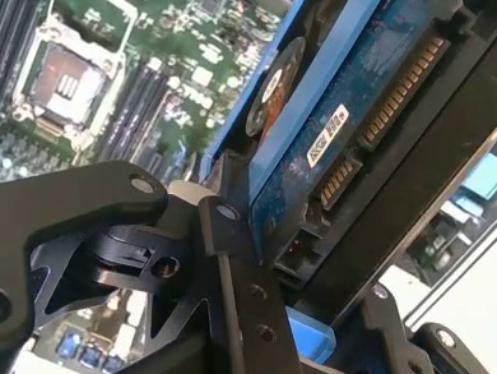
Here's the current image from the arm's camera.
Looking at the picture, what's the actual width of the square chip at (x=68, y=84), in cm?
about 5.0 centimetres
Could you estimate how far the square chip at (x=68, y=84) is from the camera, in cm?
about 43.7 centimetres
